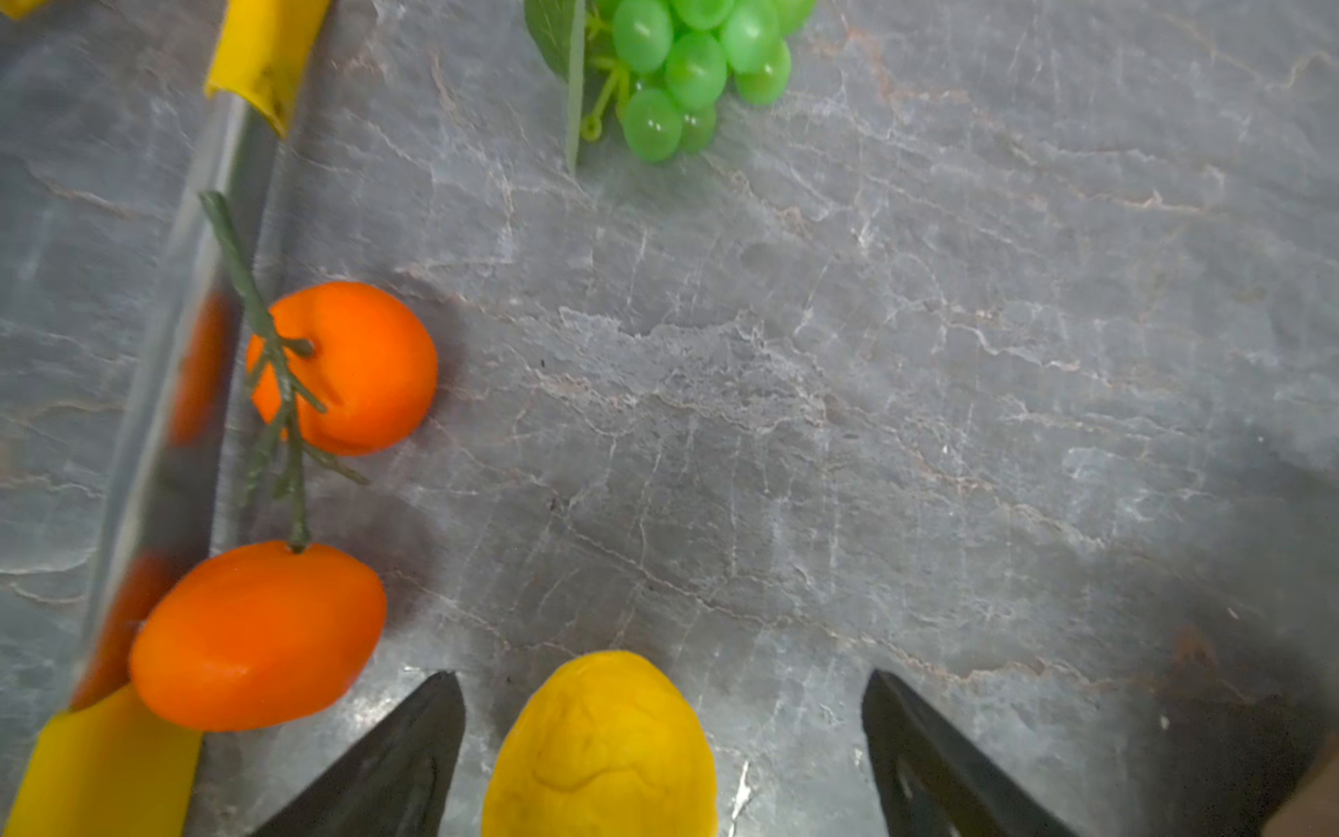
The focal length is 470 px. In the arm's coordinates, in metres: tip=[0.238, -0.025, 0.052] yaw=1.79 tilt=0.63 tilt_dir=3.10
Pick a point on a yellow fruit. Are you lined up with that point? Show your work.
Yellow fruit: pixel (602, 754)
Spot straight below the gripper: (643, 657)
Offset right in the image ~ -0.011 m
Offset up in the image ~ -0.013 m
Image right, in the arm's axes = (cos(yaw), sin(yaw)) = (cos(1.79), sin(1.79)) = (-0.217, 0.976)
Image up, in the arm's axes = (-sin(yaw), cos(yaw)) = (-0.976, -0.217)
Move = offset right * image right + offset up * image up = -0.011 * (-0.217, 0.976) + (-0.013) * (-0.976, -0.217) = (0.015, -0.008) m
Goal = tip + move = (0.238, -0.025) + (0.015, -0.008) = (0.253, -0.033) m
Distance to move = sqrt(0.015**2 + (-0.008)**2) = 0.017 m
Lined up (within 0.02 m)? 0.017 < 0.02, so yes
